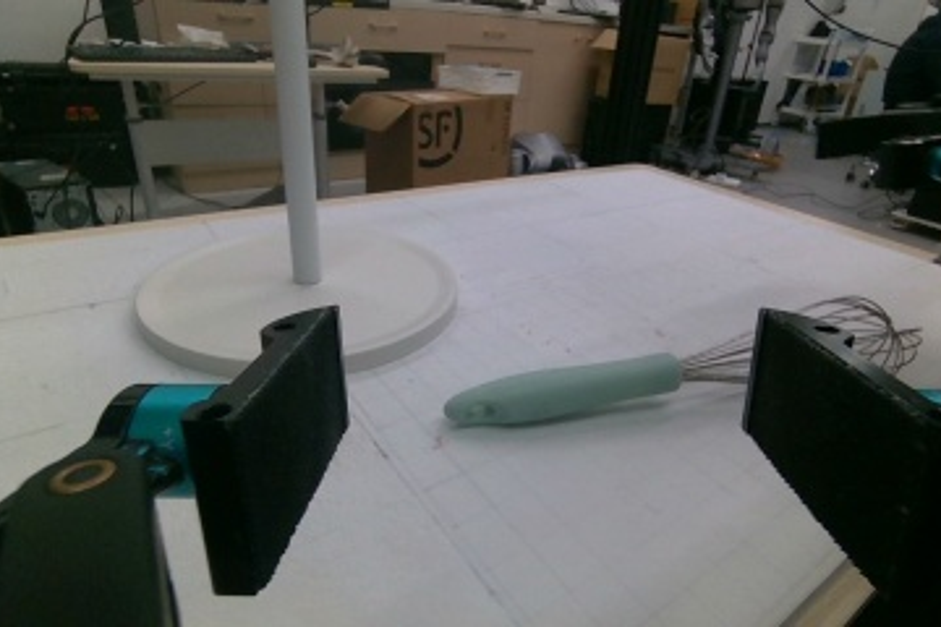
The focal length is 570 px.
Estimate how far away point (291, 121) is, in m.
0.340
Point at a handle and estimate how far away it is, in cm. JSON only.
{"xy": [539, 395], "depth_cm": 29.0}
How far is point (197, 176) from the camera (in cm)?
256.1
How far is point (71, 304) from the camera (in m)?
0.368
